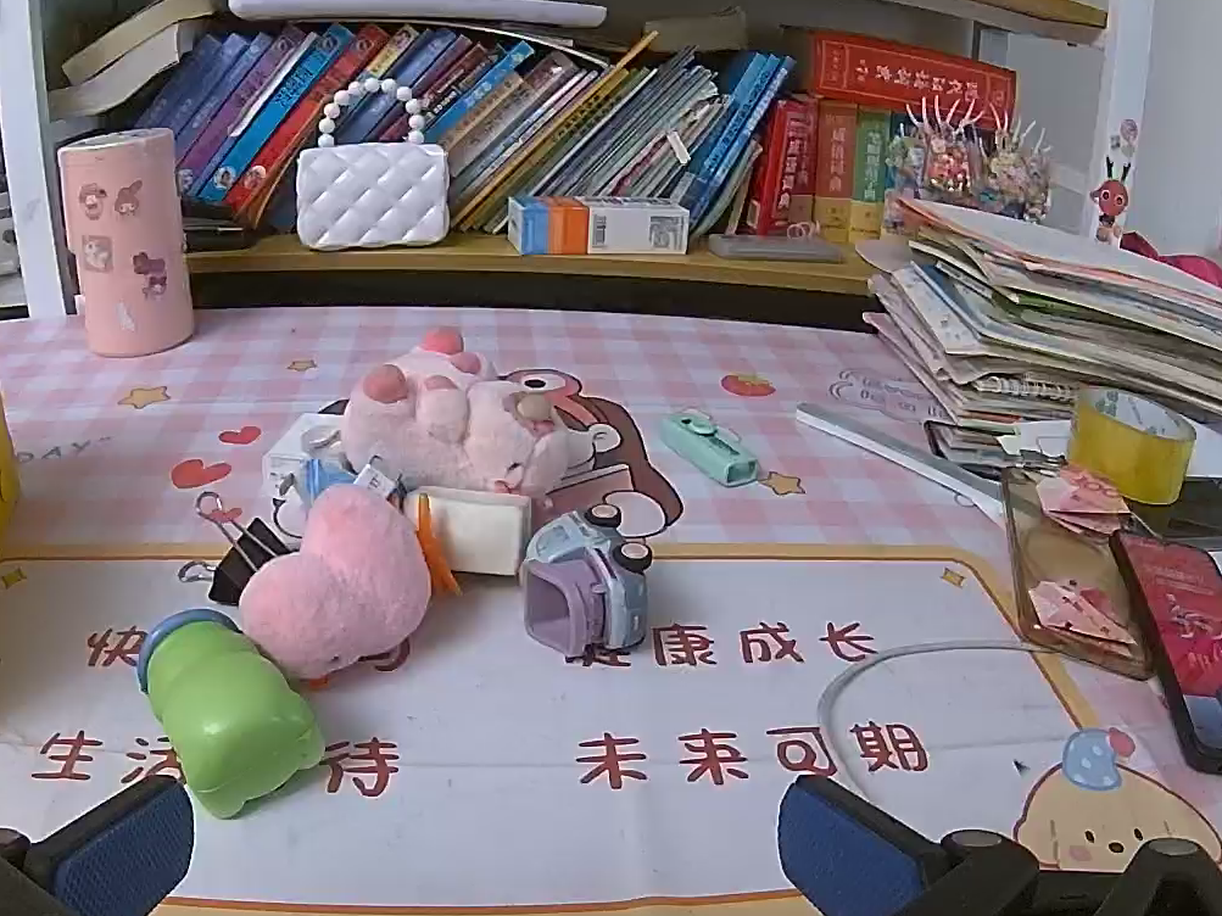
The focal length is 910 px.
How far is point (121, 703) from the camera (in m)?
0.339
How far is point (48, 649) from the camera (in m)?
0.364
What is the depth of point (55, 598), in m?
0.395
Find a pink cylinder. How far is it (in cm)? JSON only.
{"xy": [118, 183], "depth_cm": 57.2}
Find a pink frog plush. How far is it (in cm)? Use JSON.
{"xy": [429, 414], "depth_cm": 41.9}
